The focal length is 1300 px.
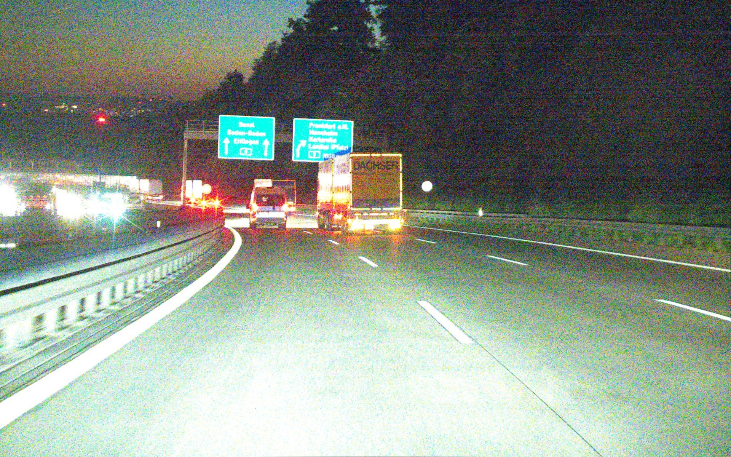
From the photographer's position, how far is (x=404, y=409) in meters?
9.89

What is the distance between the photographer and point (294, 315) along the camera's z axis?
18.3 metres

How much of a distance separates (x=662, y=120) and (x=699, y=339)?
51.5 meters

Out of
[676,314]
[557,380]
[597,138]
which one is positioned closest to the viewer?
[557,380]

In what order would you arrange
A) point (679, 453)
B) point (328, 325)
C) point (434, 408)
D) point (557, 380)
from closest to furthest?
point (679, 453) < point (434, 408) < point (557, 380) < point (328, 325)

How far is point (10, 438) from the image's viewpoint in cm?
870

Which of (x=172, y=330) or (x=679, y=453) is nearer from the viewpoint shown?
(x=679, y=453)

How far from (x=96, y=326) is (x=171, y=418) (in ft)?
23.8

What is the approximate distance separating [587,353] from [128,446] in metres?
6.40

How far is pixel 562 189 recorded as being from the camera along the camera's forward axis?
71078mm

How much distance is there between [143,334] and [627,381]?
6.47 metres

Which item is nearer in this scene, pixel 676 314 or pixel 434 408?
pixel 434 408

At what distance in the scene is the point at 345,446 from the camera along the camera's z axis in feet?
27.3

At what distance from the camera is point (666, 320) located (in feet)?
57.0

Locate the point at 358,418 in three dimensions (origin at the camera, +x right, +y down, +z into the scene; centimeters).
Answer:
(-4, 140, 947)

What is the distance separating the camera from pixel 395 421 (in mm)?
9299

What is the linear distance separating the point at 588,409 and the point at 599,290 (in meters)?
13.4

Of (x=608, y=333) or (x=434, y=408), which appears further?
(x=608, y=333)

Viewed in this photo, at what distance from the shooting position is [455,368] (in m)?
12.3

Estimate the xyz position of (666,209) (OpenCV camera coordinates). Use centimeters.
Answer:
(1241, -58, 5344)

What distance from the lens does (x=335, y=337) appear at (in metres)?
15.1

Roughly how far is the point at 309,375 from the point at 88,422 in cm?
296

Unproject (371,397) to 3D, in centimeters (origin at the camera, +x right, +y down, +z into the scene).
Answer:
(7, 138, 1048)
